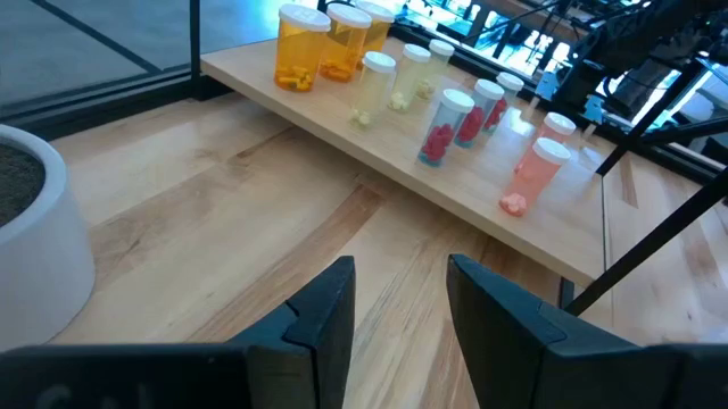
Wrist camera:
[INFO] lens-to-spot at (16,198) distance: 17.7 cm.
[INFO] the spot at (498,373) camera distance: 7.3 cm.
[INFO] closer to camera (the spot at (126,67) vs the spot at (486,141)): The spot at (486,141).
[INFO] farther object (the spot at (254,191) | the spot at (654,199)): The spot at (654,199).
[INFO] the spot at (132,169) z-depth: 26.7 cm.
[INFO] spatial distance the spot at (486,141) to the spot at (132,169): 31.9 cm.
